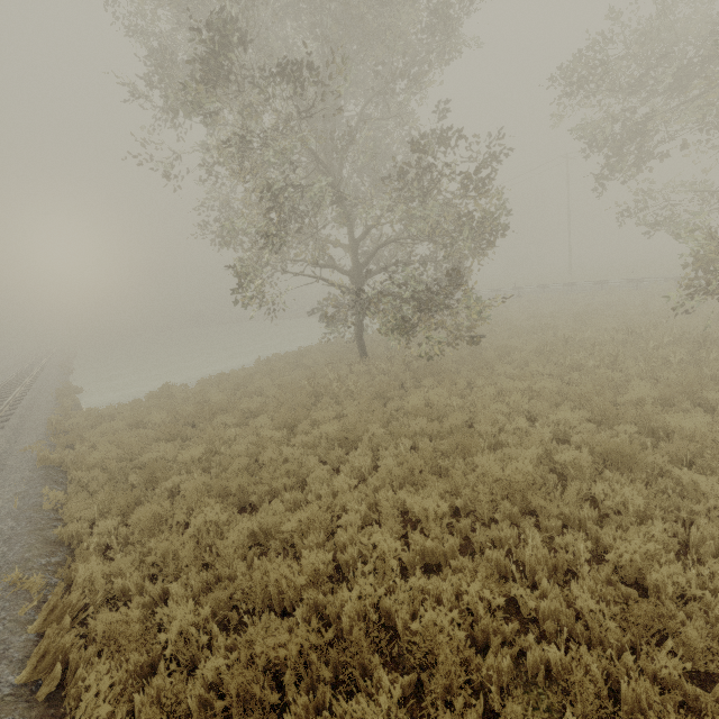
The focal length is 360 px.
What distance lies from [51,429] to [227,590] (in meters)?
11.1

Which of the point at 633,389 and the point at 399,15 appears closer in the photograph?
the point at 633,389

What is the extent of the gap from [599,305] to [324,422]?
17923 millimetres

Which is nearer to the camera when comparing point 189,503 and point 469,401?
point 189,503

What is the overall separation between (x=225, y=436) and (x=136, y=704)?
6706 mm

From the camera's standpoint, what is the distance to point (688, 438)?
6.41 m

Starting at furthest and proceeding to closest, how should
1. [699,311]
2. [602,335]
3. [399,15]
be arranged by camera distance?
[699,311] > [602,335] > [399,15]

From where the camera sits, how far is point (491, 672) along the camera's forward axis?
129 inches

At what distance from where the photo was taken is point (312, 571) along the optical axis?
470 centimetres

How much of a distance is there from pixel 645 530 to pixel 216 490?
6901 mm

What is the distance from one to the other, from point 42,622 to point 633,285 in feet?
105

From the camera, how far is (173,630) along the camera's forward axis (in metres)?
4.00

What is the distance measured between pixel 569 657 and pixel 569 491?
239 cm

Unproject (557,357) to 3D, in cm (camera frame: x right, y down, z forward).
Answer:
(604, -5, 1095)

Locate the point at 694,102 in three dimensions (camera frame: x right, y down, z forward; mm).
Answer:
(10684, -8178, 11453)

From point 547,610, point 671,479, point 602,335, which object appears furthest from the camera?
point 602,335

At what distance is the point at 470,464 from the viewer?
687cm

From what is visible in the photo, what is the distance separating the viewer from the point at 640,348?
11.5 metres

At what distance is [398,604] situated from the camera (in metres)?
4.30

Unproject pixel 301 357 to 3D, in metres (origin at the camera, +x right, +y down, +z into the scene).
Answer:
(-3.01, -0.09, 18.70)

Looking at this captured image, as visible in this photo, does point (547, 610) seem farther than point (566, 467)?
No
